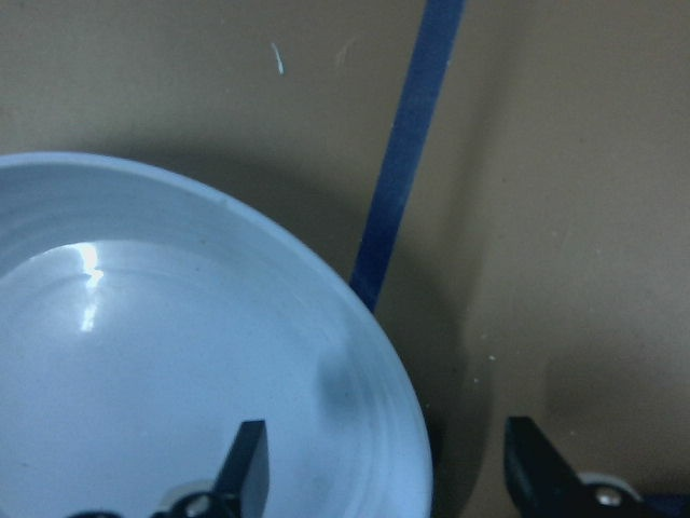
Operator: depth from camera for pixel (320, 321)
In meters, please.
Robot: Around 0.143 m
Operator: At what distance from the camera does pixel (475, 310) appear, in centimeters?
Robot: Around 15.3 cm
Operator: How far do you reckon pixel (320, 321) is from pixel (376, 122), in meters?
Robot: Around 0.058 m
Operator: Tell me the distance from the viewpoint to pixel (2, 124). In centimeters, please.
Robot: Around 14.9 cm
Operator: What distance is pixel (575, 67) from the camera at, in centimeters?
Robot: Around 13.0 cm
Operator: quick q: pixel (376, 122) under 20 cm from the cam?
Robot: Yes
